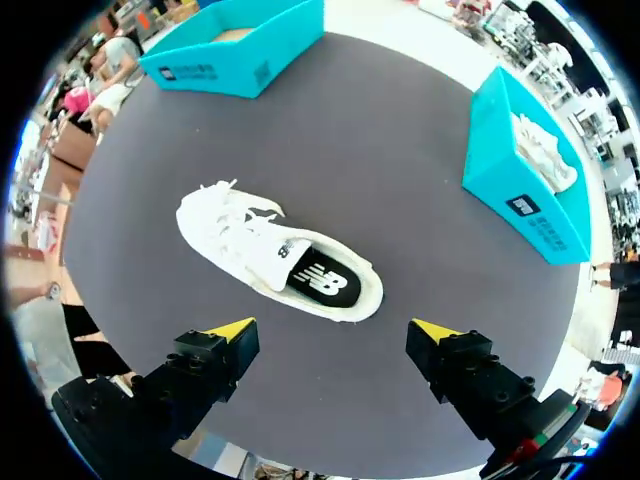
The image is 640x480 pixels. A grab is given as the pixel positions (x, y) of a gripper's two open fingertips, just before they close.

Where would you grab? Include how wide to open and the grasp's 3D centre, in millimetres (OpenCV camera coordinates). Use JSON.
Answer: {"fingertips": [[237, 285], [275, 217]], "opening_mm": 90, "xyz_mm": [-88, 6, 225]}

